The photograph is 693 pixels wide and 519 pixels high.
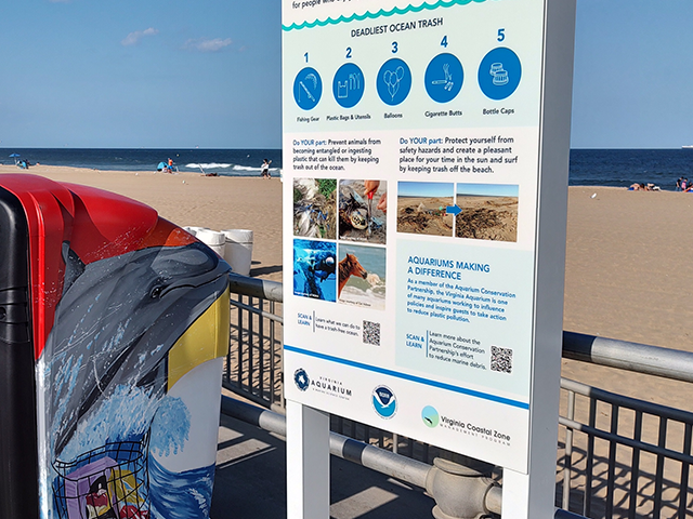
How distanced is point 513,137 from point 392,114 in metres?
0.42

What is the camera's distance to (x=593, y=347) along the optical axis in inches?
97.1

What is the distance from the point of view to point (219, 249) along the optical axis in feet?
32.7

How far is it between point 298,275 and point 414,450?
2.32 meters

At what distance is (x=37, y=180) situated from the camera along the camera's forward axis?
2.72m

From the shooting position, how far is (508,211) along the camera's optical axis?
2157mm

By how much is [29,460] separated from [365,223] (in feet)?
4.17

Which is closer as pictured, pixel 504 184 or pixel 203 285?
pixel 504 184

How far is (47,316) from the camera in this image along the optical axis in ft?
8.23

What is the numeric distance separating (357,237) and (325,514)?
1.00m

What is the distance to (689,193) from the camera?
46.0m

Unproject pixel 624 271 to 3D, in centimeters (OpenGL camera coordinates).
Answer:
(526, -25, -1707)

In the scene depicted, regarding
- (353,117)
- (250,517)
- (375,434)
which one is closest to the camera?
(353,117)

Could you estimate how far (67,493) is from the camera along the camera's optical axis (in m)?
2.67

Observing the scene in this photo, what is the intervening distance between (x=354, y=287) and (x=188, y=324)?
0.79 m

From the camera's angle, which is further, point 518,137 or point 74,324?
point 74,324

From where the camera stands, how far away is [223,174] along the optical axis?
69.2 m

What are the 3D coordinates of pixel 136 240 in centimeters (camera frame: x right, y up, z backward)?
(-70, 6, -281)

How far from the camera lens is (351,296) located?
258cm

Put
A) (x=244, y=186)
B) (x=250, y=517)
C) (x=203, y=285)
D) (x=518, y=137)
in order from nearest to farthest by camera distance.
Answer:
(x=518, y=137)
(x=203, y=285)
(x=250, y=517)
(x=244, y=186)

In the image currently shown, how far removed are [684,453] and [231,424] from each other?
8.53 feet

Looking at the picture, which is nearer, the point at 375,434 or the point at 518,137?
the point at 518,137

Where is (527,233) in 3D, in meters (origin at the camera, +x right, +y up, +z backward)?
(0.43, 0.06, -2.12)
